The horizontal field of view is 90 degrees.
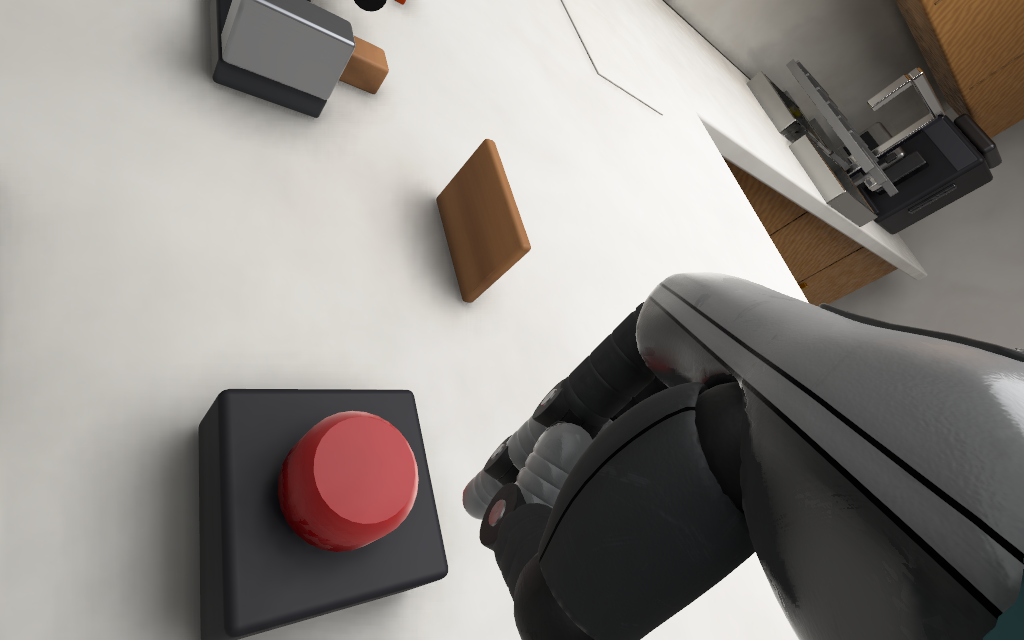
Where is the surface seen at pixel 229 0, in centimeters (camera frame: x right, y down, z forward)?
(-19.4, -21.9, 35.5)

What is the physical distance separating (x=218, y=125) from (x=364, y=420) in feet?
0.756

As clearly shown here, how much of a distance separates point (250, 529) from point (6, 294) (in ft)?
0.468

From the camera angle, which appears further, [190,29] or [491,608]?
[190,29]

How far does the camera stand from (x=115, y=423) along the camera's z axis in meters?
0.212

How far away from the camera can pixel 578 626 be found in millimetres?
89

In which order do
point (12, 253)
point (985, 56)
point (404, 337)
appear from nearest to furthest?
point (12, 253)
point (404, 337)
point (985, 56)

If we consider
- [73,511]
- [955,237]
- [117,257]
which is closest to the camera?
[73,511]

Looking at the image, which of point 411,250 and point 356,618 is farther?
point 411,250

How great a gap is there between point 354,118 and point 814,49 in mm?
2482

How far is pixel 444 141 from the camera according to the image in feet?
1.553

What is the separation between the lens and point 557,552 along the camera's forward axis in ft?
0.299

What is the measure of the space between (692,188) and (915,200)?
7.297 ft

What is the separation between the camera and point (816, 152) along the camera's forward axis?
1.867 meters

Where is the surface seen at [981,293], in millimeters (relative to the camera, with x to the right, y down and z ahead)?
(2690, -152, 2962)

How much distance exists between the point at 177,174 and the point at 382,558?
0.768 ft

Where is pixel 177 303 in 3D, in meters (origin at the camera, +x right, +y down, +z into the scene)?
(-0.163, -0.008, 0.252)

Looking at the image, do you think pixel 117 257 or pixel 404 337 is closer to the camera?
pixel 117 257

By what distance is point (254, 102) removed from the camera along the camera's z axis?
1.148 feet

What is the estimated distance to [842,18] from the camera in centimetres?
208.6

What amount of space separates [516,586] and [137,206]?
274mm

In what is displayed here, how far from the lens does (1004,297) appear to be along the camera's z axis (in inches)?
113.74

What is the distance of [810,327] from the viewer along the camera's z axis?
7.9 centimetres
